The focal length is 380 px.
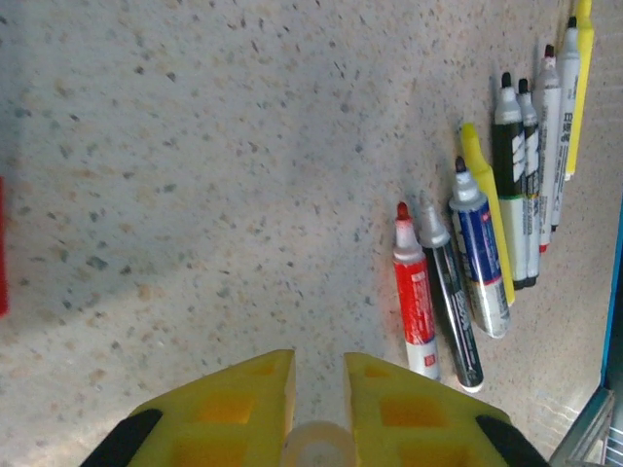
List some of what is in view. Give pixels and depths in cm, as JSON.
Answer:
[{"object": "yellow highlighter", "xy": [500, 237], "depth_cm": 21.1}, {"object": "blue marker", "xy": [479, 253], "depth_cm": 19.8}, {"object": "red marker", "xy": [416, 311], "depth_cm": 17.7}, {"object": "table", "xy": [196, 146], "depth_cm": 11.3}]

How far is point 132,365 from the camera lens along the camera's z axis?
0.112m

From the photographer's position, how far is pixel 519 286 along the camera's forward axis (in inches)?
9.50

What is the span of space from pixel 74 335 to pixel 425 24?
0.179 meters

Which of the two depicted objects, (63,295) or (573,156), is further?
(573,156)

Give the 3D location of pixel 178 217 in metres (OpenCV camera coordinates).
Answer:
(-0.040, -0.005, 0.114)

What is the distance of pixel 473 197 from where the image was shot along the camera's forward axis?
0.611 feet

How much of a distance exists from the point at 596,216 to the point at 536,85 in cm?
20.1

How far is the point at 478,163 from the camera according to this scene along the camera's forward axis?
191 millimetres

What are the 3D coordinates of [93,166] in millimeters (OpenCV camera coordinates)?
(-56, -17, 98)

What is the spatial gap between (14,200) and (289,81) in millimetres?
87

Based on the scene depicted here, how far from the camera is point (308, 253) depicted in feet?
0.482

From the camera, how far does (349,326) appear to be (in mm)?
169

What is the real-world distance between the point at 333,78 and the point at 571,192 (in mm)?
269

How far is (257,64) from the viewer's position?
12.1 centimetres

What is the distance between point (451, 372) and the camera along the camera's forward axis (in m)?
0.233

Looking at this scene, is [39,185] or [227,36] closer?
[39,185]
